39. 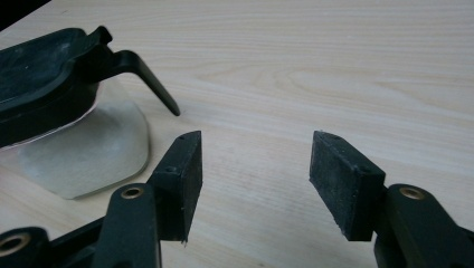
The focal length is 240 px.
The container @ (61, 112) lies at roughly 12.1 cm from the camera.
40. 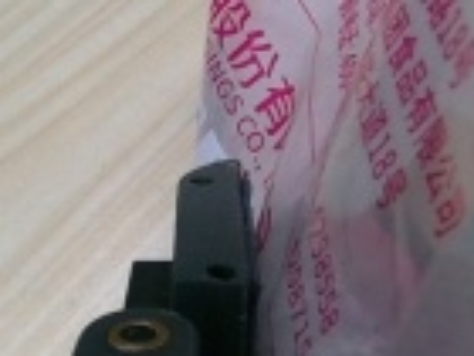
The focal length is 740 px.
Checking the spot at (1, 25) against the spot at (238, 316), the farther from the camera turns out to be the spot at (1, 25).
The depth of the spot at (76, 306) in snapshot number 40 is 15.5 cm.
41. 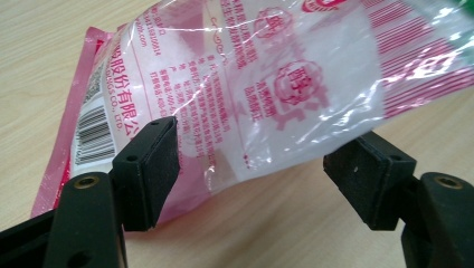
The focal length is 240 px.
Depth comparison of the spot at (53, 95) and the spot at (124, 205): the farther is the spot at (53, 95).
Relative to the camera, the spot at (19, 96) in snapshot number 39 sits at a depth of 11.6 cm.
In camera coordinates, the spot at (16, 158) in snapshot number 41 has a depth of 15.5 cm.
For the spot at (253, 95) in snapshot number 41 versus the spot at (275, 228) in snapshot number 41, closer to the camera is the spot at (253, 95) in snapshot number 41.
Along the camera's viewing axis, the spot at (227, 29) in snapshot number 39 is 28.9 cm out.
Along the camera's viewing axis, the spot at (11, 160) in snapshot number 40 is 18.3 cm out.
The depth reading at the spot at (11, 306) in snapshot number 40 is 15.8 cm.
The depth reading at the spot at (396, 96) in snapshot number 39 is 17.7 cm.
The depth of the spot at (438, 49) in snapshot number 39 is 19.6 cm.
